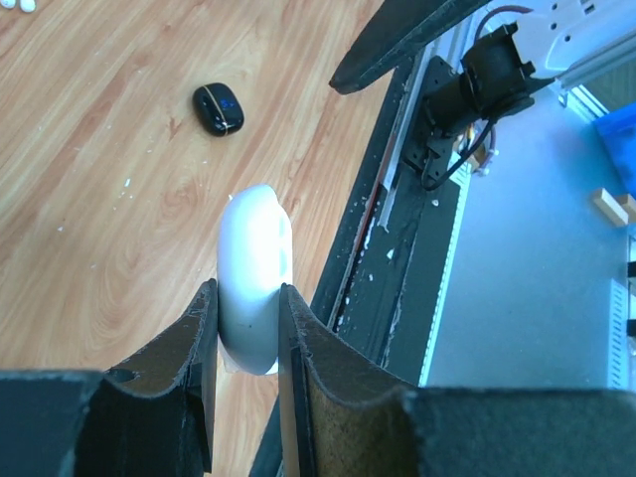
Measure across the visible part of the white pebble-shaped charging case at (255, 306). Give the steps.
Physical span ≈ 6.3 cm
Opposite edges: (255, 186), (255, 374)
Span in the image = 374 − 186 = 188 px
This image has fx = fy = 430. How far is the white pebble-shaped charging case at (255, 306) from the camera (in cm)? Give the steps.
Depth = focal length × physical span / span in the image = 430 × 6.3 / 188 = 14.4 cm
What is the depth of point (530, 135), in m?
0.69
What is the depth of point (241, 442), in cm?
37.3
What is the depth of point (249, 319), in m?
0.13
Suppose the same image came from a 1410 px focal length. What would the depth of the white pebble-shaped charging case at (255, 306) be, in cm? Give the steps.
Depth = focal length × physical span / span in the image = 1410 × 6.3 / 188 = 47.2 cm
